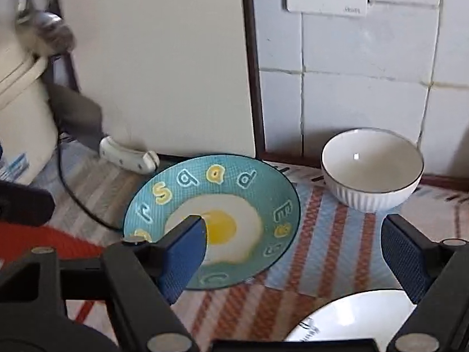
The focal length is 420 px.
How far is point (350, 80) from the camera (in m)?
0.487
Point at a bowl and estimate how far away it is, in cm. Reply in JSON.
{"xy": [373, 169], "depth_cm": 50.0}
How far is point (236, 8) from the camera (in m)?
0.429
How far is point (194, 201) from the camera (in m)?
0.492
